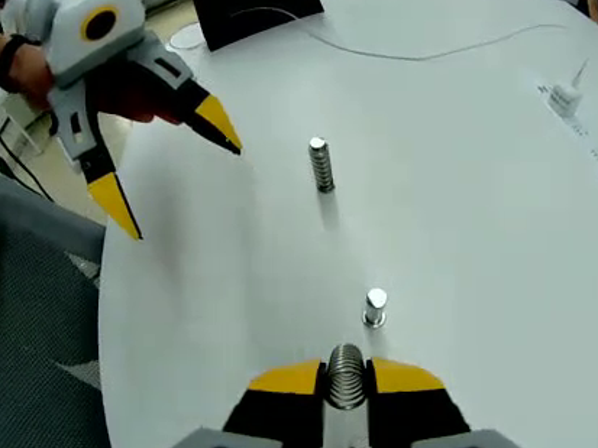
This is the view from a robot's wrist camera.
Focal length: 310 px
The spring at column 342, row 376 — depth, in inches? Roughly is fine. Just the number. 4
The spot at pixel column 162, row 29 — depth, in inches? Roughly is fine. Just the number. 105
The spot at pixel column 199, row 52 — depth, in inches? Roughly is fine. Just the number. 19
The spot at pixel column 338, row 269 — depth, in inches? Roughly is fine. Just the number. 9
The spot at pixel column 364, row 434 — depth, in inches? Roughly is fine. Just the number. 7
The spot at pixel column 325, row 59 — depth, in inches? Roughly is fine. Just the number. 15
